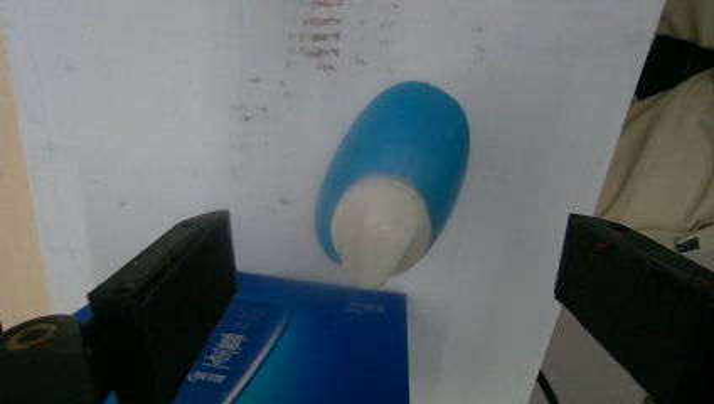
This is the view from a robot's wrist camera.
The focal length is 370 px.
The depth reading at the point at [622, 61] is 268 millimeters.
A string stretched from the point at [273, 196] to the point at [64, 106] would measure 194 millimeters.
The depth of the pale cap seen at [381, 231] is 117 millimeters.
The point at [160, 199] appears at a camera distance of 334 millimeters.
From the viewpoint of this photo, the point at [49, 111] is 314 millimeters away.
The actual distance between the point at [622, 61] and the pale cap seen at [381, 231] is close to 266 millimeters.
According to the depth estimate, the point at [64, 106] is 311 millimeters from the camera.
